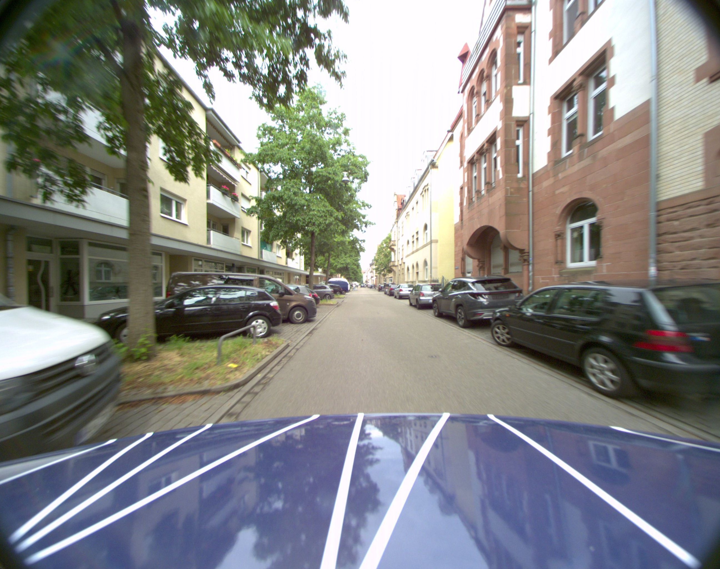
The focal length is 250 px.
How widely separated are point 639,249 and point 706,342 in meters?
4.81

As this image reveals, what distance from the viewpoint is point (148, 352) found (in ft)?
14.0

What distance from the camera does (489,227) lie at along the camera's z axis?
37.9 feet

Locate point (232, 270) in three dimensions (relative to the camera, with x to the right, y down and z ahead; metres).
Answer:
(-9.94, -1.27, 19.44)

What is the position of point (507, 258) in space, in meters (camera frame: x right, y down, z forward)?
(6.72, -1.31, 11.63)

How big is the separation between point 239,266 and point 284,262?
34.1ft

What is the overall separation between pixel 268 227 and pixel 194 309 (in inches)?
451

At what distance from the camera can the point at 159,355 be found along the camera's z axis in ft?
16.6

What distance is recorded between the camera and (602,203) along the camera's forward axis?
688 cm

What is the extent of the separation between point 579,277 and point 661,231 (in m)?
2.30

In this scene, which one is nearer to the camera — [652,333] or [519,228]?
[652,333]

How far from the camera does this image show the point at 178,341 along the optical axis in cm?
598

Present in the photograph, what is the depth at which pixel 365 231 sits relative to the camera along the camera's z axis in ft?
94.1

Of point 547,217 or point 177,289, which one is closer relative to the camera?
point 177,289

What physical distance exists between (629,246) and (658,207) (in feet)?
3.32

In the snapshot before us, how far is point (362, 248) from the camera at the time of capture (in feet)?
98.3

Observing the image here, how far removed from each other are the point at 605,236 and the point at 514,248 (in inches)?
117

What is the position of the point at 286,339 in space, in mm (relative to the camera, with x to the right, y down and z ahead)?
(-2267, 1568, 7645)

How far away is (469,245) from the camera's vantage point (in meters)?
13.3

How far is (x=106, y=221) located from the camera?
9167mm

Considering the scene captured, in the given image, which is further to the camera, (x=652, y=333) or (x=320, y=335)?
(x=320, y=335)

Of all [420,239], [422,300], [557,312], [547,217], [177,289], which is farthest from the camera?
[420,239]

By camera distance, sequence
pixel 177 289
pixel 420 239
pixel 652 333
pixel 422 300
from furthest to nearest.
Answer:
pixel 420 239, pixel 422 300, pixel 177 289, pixel 652 333
